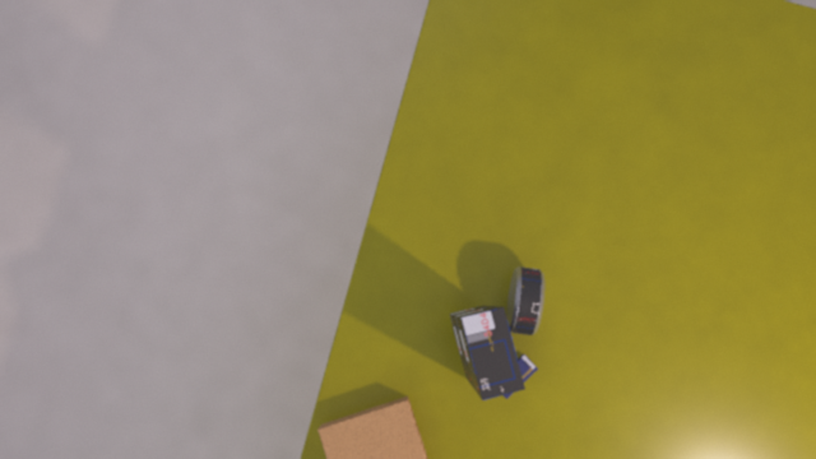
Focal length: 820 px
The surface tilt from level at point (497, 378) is 0 deg.
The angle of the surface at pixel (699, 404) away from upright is 90 deg.
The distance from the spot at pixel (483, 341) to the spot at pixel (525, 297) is 17.5 cm.
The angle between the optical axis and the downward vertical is 5 deg.
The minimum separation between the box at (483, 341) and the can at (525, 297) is 1.9 cm.
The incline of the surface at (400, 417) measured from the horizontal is 0 deg.
